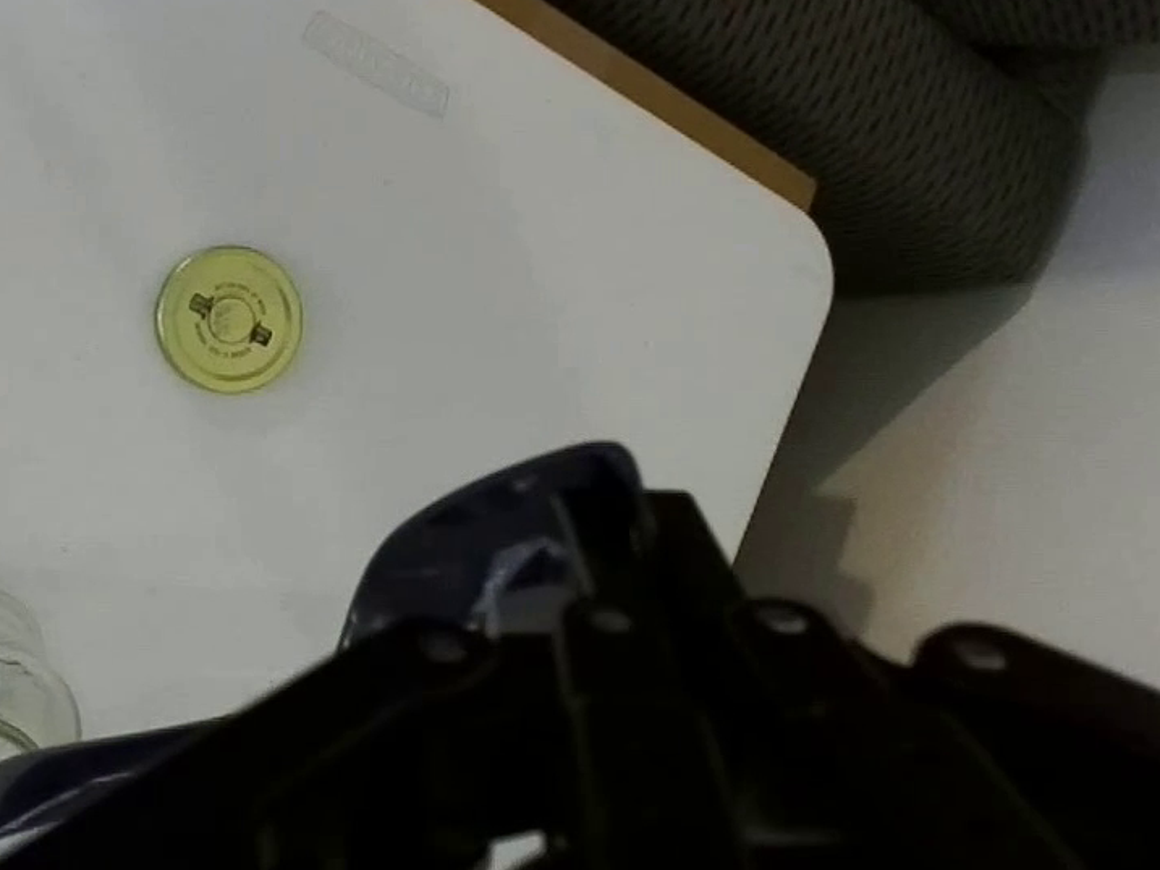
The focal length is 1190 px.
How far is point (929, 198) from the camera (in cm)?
80.9
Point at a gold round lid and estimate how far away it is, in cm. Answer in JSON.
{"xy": [232, 299], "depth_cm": 53.4}
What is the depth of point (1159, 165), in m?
0.82
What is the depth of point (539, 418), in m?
0.62
